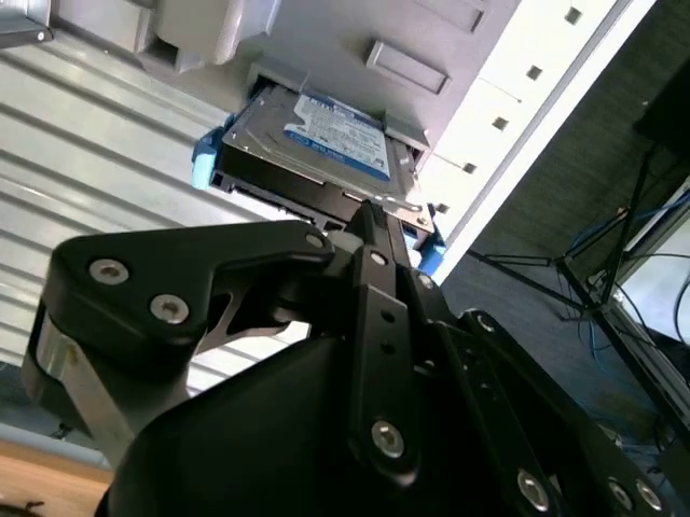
How much deeper does the spot at (x=470, y=280) sit in the image than the spot at (x=582, y=452)? Measure in mm. A rough figure will do.

1292 mm

Depth check: is the spot at (x=623, y=280) in front of the spot at (x=373, y=395) from the camera's point of view? Answer yes or no.

no

What is the distance between the camera and the spot at (x=576, y=131)? Measure in mm. A rough figure will do.

1104 mm

Along the viewing direction, how far away is the spot at (x=548, y=257)? Measure in mm. A rough figure will do.

1205 mm

depth from camera for the spot at (x=625, y=94)
Measure in mm. A rough figure will do.

1051 mm

